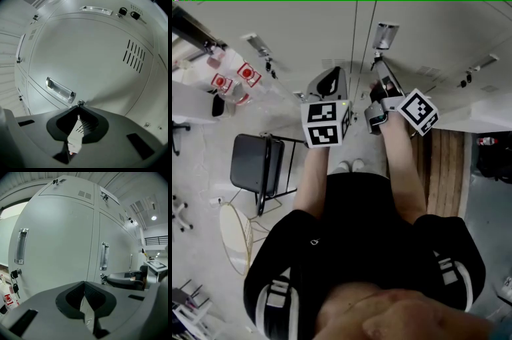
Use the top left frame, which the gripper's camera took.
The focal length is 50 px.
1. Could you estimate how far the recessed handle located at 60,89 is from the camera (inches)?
Somewhere near 5.3 in.
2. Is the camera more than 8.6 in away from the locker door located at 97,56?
No.
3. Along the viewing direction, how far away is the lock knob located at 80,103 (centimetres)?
It's about 12.9 cm away.
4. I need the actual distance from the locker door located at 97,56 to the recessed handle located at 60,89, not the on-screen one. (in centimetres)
Around 13.3 cm, point to point.
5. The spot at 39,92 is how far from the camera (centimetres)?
It's about 15.6 cm away.
